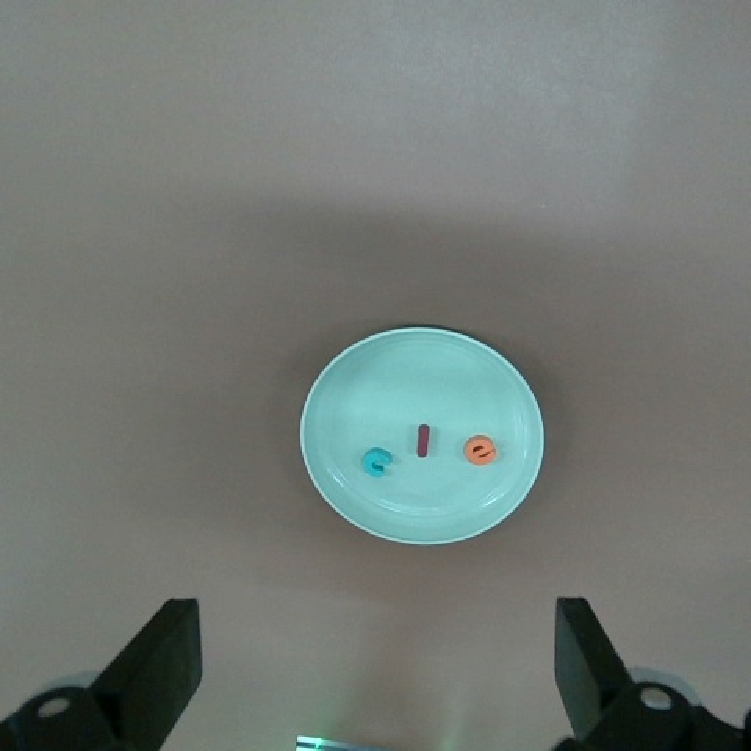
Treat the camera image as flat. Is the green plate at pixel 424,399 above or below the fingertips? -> Above.
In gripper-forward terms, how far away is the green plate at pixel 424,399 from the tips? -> 33.8 cm forward.
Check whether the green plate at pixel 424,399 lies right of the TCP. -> yes
